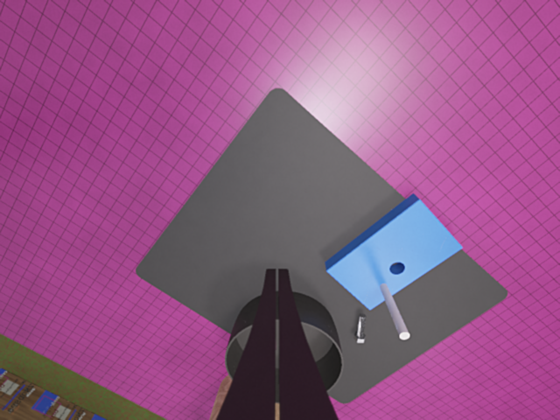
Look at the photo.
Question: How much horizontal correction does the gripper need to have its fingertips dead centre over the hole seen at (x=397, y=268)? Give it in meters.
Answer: 0.109m

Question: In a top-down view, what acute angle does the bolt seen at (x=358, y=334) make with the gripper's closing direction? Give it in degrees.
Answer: 90°

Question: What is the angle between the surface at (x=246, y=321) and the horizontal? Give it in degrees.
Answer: 89°

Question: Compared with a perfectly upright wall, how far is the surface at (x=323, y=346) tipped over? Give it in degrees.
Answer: 90°

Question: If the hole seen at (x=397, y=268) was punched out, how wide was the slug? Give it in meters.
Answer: 0.012m

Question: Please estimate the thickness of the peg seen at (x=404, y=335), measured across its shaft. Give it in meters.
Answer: 0.006m

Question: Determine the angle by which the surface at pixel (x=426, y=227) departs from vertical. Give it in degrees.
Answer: 90°

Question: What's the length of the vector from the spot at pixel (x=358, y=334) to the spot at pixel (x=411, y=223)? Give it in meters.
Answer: 0.121m

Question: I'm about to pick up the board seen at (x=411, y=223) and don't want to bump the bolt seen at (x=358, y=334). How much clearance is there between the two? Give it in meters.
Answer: 0.014m

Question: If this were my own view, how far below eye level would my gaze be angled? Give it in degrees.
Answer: 66°

